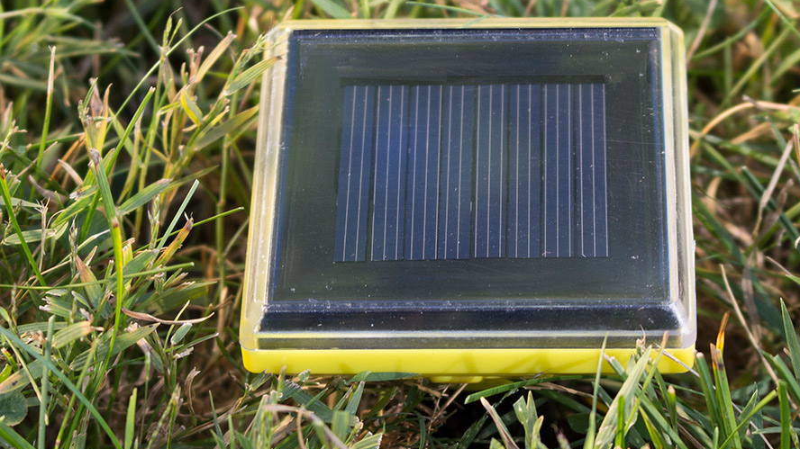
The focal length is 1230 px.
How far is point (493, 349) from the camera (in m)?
0.265
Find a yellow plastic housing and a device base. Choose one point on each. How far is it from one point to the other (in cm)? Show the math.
Yellow plastic housing: pixel (462, 358), depth ≈ 26.5 cm
Device base: pixel (449, 362), depth ≈ 26.6 cm
Difference in the image plane ≈ 0.3 cm
Depth difference = 26.6 - 26.5 = 0.1 cm
Distance = √(difference in the image plane² + depth difference²) = √(0.3² + 0.1²) = 0.3 cm
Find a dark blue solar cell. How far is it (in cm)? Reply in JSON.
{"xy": [472, 172], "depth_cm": 28.1}
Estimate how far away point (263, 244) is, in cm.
27.4
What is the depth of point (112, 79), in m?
0.371
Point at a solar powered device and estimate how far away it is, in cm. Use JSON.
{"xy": [469, 200], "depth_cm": 27.8}
